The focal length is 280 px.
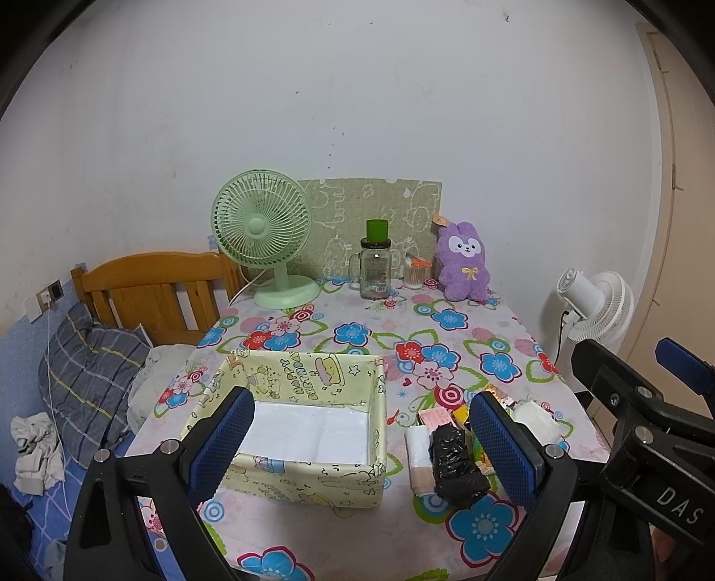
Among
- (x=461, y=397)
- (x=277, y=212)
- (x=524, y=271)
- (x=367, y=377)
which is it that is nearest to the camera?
(x=367, y=377)

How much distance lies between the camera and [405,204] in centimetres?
70.1

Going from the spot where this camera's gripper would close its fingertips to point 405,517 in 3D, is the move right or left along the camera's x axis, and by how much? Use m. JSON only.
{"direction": "right", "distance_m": 0.049}

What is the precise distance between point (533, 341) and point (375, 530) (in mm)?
481

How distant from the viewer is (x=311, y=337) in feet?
1.75

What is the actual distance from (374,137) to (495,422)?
719 millimetres

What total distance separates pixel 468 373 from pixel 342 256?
491mm

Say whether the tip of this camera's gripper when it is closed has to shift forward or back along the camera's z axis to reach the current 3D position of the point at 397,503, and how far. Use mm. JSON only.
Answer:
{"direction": "forward", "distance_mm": 116}

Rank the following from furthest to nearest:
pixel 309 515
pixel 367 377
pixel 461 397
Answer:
pixel 461 397
pixel 367 377
pixel 309 515

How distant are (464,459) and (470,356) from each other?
0.790 ft

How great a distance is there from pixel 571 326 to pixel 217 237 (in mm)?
1031

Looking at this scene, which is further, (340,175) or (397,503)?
(340,175)

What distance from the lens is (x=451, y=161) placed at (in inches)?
24.95

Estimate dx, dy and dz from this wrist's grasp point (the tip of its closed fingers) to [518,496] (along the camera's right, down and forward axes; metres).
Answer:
(0.050, 0.023, -0.069)

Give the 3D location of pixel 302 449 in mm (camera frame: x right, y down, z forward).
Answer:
(-71, 168, 303)

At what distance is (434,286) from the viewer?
73.9 centimetres

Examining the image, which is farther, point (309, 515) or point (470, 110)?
point (470, 110)

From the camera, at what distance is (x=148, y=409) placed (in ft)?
1.47

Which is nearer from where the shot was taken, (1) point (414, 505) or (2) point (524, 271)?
(1) point (414, 505)

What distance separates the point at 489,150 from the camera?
2.000 ft

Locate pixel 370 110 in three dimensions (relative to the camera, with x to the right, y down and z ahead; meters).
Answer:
(0.027, -0.522, 0.572)

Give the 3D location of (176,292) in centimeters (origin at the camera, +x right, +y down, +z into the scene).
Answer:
(-64.1, -6.8, 80.7)

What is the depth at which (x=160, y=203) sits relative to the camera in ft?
2.18

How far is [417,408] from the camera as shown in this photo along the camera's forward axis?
1.222 feet

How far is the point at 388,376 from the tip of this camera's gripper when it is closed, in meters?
0.32

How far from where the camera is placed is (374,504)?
9.27 inches

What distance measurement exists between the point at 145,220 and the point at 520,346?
3.742 feet
